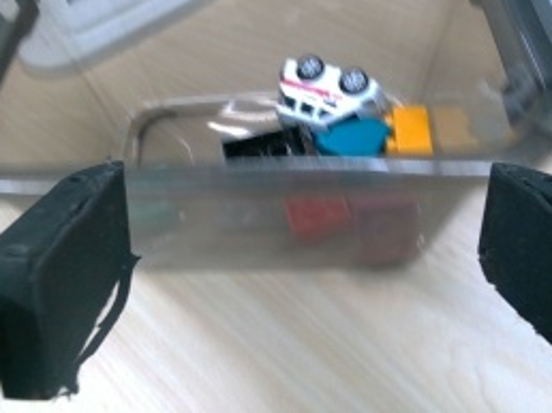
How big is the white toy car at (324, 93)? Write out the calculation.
Physical size ≈ 6.1 cm
Edge pixels: (281, 88), (385, 101)
Apparent size = √((385 - 281)² + (101 - 88)²) = 105 px
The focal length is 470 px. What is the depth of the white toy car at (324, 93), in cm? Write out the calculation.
Distance from the camera = focal length · physical size / apparent size = 470 · 6.1 / 105 = 27.3 cm
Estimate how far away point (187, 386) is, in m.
0.233
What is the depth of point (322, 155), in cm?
26.7
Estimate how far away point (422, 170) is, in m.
0.139
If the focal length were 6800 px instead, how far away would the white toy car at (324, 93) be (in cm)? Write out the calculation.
Distance from the camera = focal length · physical size / apparent size = 6800 · 6.1 / 105 = 395.0 cm
